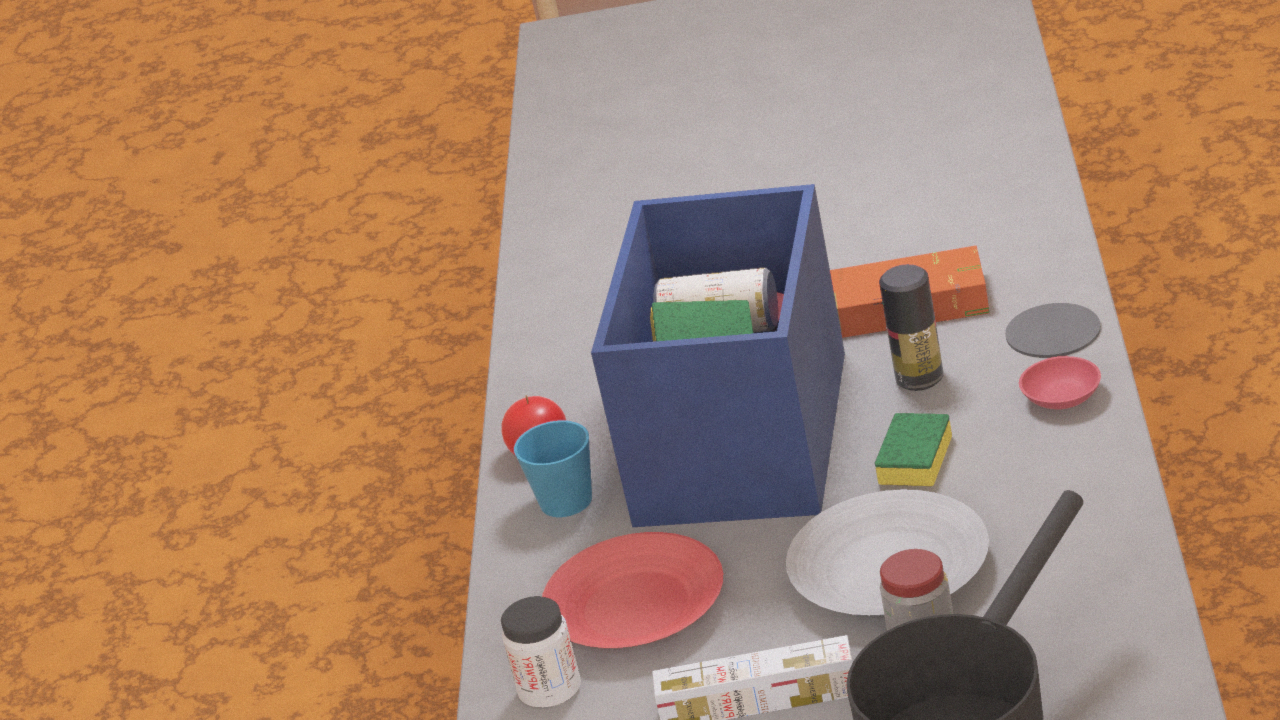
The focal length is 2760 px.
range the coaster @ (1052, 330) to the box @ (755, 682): 67 cm
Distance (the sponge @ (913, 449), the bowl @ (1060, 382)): 20 cm
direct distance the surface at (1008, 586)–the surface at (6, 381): 271 cm
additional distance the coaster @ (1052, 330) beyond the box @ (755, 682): 46 cm
